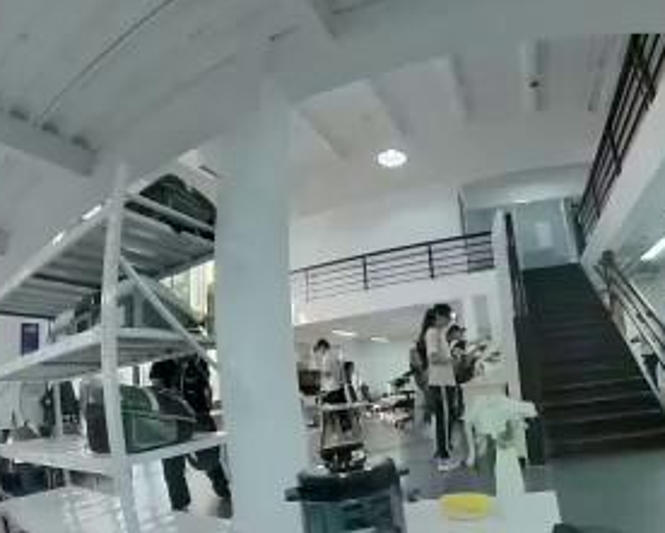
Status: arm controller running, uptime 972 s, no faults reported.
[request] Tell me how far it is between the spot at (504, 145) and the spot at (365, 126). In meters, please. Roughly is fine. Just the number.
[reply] 2.9
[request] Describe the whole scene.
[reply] This is a tilted view of a bright, white indoor space with a dark staircase on the right and a railed upper level. Metal shelves holding bags stand on the left beside a white column, and several people are standing further back. In the foreground there is a dark appliance-like object, a yellow dish and a white vase with pale flowers.
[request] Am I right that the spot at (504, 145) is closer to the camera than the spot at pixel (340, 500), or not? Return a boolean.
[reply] false
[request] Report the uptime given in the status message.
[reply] 972 s
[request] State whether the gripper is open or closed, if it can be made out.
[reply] I can't clearly make out a gripper in this photo, so I can't say whether it is open or closed.
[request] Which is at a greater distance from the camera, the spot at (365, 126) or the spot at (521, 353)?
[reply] spot at (365, 126)
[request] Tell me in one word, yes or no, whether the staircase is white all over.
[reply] No
